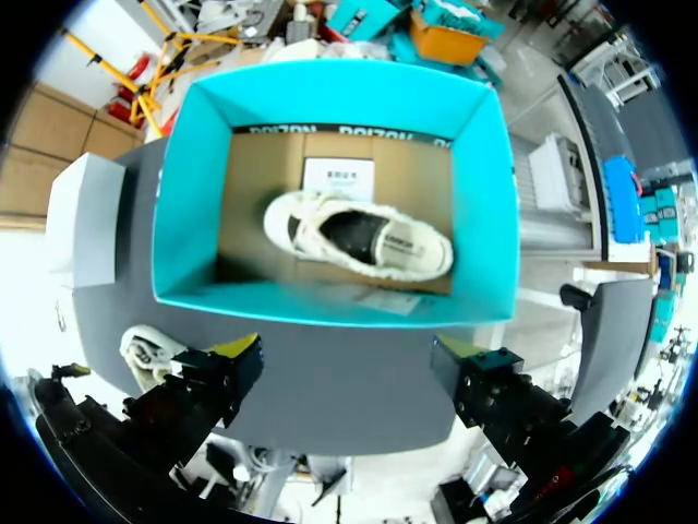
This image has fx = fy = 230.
**Distance, point (383, 369) to point (402, 100)?
[a] 112.8 centimeters
[b] 67.8 centimeters
[c] 40.7 centimeters**
[c] 40.7 centimeters

**Measure the straight-line distance from point (166, 158) to point (350, 281).
[a] 20.0 centimeters
[b] 47.0 centimeters
[c] 30.6 centimeters**
[c] 30.6 centimeters

**How far does point (203, 131) lie from the point of view of this shot?
[a] 36.6 centimeters
[b] 24.5 centimeters**
[b] 24.5 centimeters

**What's the range from the camera to point (383, 369)?
[a] 14.4 centimeters
[b] 22.5 centimeters
[c] 9.2 centimeters
[d] 35.1 centimeters**
[d] 35.1 centimeters

**Of the two, point (402, 100) and point (433, 147), which one is farther back?
[a] point (433, 147)
[b] point (402, 100)**
[a] point (433, 147)

